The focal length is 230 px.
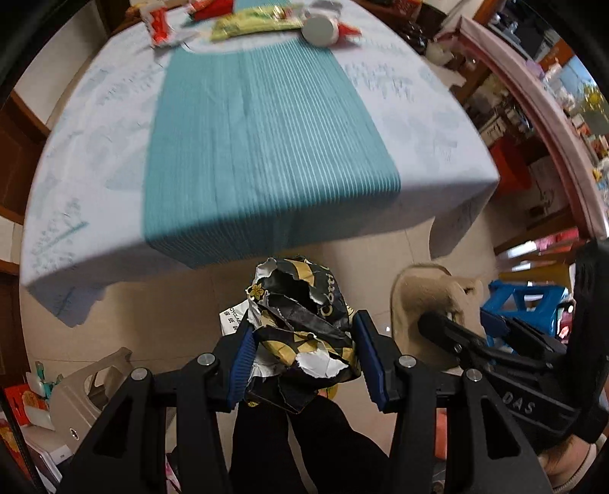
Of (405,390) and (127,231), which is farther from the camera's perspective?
(127,231)

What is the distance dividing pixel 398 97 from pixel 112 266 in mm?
372

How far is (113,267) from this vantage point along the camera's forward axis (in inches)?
6.85

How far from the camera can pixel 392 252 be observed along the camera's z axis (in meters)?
0.871

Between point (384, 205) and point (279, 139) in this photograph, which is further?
point (384, 205)

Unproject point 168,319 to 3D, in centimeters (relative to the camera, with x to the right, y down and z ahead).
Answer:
(-49.7, 22.8, 74.2)

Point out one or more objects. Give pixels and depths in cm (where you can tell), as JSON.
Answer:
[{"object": "crumpled black-and-gold wrapper", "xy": [301, 330], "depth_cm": 9.9}, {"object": "table", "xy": [94, 160]}]

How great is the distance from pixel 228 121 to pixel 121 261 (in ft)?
0.548

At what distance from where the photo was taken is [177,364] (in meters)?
0.717

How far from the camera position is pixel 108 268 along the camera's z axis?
0.566 ft

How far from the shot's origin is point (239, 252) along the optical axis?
0.797 feet

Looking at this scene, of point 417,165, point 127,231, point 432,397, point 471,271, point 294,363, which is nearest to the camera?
point 432,397

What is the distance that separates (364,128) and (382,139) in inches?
0.83

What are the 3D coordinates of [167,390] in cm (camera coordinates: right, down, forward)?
(-4.6, 4.5, 6.0)

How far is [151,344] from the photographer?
2.345 feet

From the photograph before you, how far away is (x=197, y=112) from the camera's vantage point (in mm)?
188

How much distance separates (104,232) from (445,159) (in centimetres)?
35.5

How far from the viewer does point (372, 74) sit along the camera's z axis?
0.228 metres
